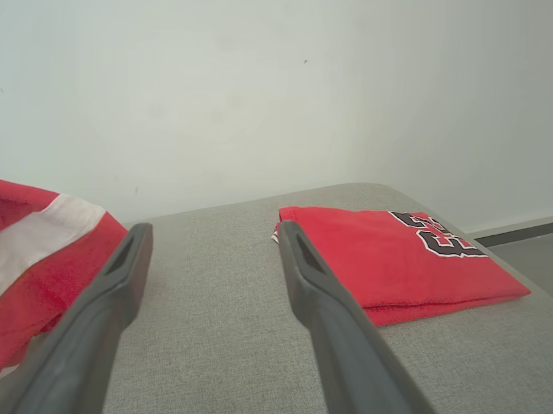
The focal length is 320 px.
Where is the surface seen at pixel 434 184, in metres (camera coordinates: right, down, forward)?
(0.364, -0.051, 0.800)

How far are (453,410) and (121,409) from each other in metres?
0.253

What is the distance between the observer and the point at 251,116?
2.109 ft

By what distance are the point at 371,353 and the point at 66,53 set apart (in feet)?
2.199

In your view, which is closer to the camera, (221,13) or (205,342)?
(205,342)

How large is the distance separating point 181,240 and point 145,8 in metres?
0.411

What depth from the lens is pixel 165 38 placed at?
0.552 m

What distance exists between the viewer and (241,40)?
0.585 meters

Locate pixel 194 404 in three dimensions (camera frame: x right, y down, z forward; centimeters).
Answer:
(-6.4, 15.7, 23.6)

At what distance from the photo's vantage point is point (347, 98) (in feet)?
2.206

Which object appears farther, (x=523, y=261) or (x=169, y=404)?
(x=523, y=261)

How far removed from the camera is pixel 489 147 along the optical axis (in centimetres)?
78.8

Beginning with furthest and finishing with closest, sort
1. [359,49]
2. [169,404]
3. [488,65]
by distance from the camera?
1. [488,65]
2. [359,49]
3. [169,404]

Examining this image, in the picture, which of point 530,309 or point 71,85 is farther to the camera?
point 71,85

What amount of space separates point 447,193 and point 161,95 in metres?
0.686

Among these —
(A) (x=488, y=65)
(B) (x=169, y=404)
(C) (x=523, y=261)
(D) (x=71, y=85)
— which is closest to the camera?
(B) (x=169, y=404)

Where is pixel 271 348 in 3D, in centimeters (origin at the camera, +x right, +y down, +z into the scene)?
(-0.4, 12.7, 27.9)

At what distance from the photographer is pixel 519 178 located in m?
0.845

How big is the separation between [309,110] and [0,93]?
0.588m

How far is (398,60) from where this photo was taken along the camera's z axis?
664 millimetres

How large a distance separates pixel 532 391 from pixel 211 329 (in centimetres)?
25.7

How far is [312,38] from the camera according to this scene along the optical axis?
61.3cm

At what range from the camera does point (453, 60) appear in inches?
26.93
